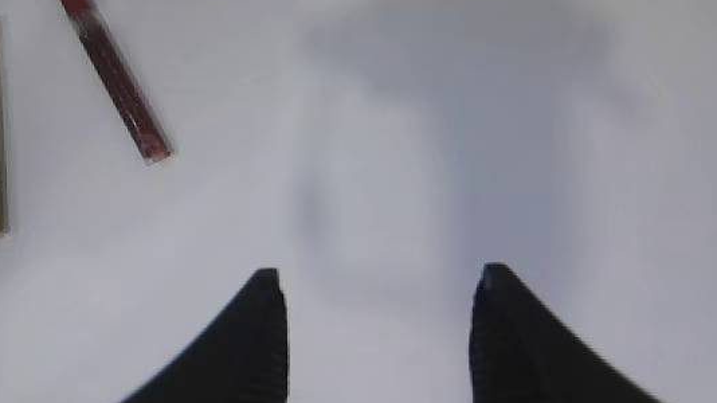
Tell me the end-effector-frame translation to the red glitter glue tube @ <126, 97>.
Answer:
Left 13.7cm, down 5.8cm and forward 26.0cm.
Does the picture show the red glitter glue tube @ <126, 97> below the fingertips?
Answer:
No.
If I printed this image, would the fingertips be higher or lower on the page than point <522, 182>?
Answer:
Lower.
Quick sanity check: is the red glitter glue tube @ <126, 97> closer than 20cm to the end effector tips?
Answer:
No.
